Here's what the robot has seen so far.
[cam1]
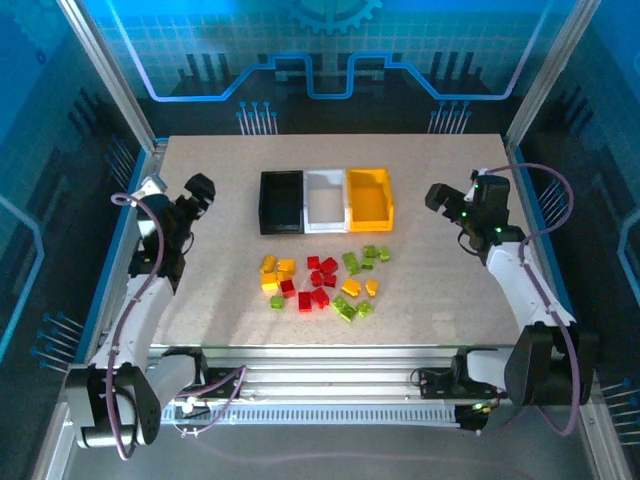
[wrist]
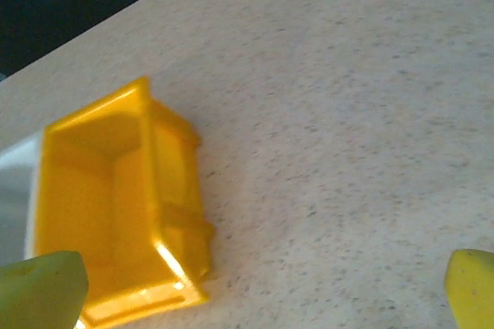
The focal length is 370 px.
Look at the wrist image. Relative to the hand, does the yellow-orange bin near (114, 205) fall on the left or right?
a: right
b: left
b: left

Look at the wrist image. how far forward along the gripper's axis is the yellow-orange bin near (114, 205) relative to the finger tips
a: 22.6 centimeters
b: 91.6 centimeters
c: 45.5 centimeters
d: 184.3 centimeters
a: 22.6 centimeters

